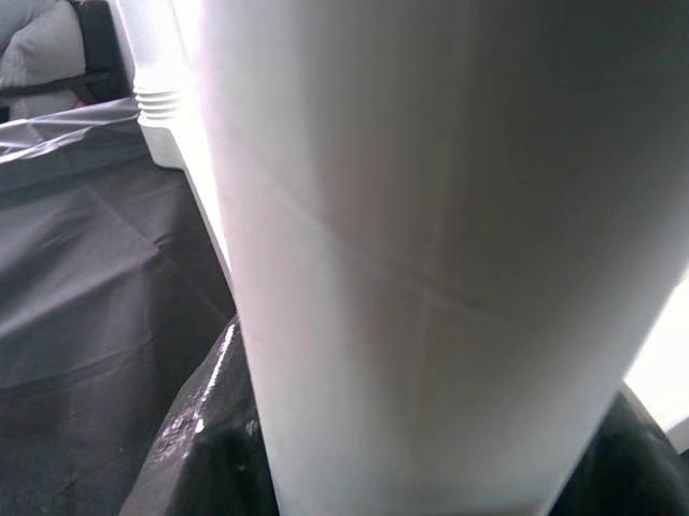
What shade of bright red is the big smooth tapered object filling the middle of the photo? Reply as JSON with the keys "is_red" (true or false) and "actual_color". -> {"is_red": false, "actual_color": "white, looking grey in shadow"}
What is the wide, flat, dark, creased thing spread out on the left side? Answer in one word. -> Sheet
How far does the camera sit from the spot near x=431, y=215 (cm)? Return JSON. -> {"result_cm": 4.6}
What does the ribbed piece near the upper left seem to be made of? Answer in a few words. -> Smooth, molded plastic
